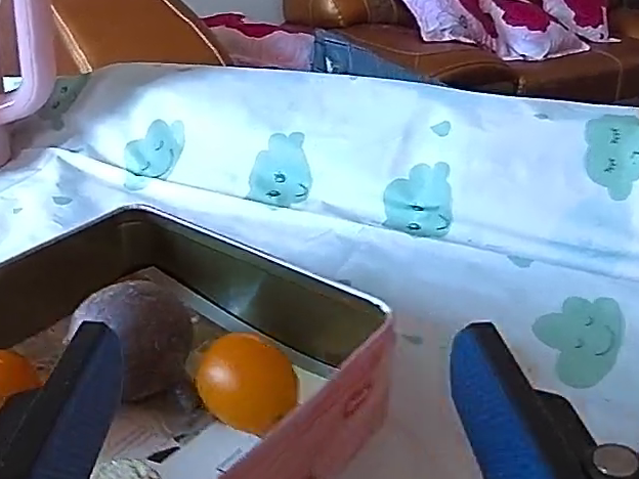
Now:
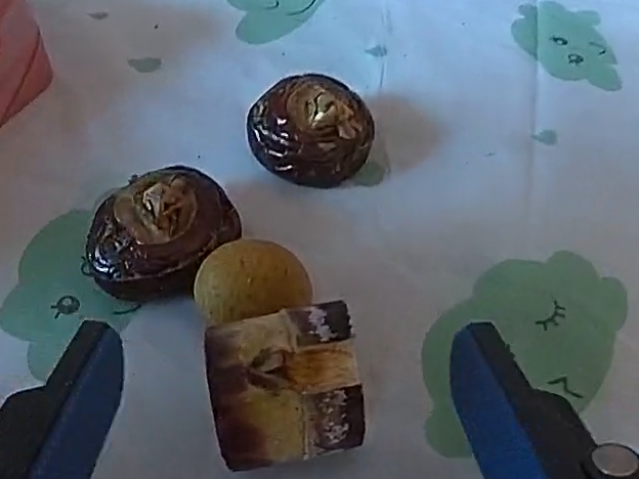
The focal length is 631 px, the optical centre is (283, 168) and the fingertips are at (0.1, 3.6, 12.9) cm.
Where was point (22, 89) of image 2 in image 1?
[370, 425]
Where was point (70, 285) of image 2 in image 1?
out of view
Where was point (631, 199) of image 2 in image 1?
out of view
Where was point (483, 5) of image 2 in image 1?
out of view
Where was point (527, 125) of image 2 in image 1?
out of view
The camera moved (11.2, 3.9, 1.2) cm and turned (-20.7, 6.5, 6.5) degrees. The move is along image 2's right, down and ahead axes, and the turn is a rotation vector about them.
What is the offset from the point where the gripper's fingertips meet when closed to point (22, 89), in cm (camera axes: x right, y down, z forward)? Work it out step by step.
In image 1: (370, 425)
Lens distortion: too large to triangulate
Estimated depth ≈ 22.4 cm
Right of the camera ≈ -9.9 cm
Down from the camera ≈ -3.0 cm
From the fingertips = (right, down, depth) - fingertips = (-9.9, -3.0, 22.4) - (0.1, 3.6, 12.9) = (-10.0, -6.6, 9.5) cm
Between the fingers? no
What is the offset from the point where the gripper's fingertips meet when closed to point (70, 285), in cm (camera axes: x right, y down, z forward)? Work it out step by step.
In image 1: out of view, so can't triangulate
Estimated depth ≈ 16.7 cm
Right of the camera ≈ -6.0 cm
Down from the camera ≈ 3.3 cm
From the fingertips = (right, down, depth) - fingertips = (-6.0, 3.3, 16.7) - (0.1, 3.6, 12.9) = (-6.1, -0.3, 3.8) cm
Between the fingers? no
